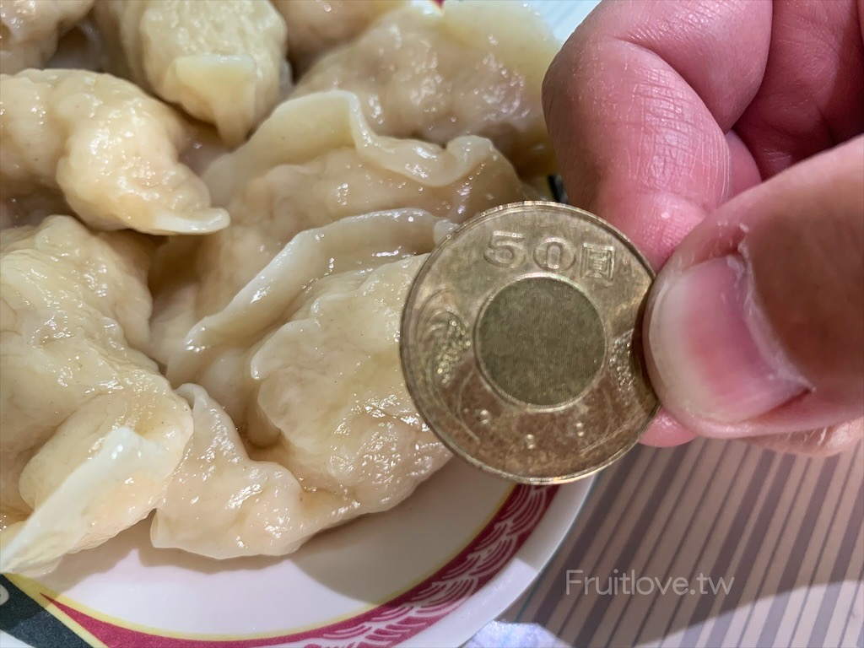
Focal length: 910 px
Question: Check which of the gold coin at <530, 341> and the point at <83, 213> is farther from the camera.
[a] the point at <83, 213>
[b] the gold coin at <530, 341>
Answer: [a] the point at <83, 213>

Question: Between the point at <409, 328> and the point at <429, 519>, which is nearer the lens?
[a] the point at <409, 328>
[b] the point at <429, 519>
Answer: [a] the point at <409, 328>

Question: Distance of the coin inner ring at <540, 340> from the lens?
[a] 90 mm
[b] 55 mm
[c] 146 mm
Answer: [a] 90 mm

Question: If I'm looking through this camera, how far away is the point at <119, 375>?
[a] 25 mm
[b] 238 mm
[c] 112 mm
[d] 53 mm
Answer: [c] 112 mm

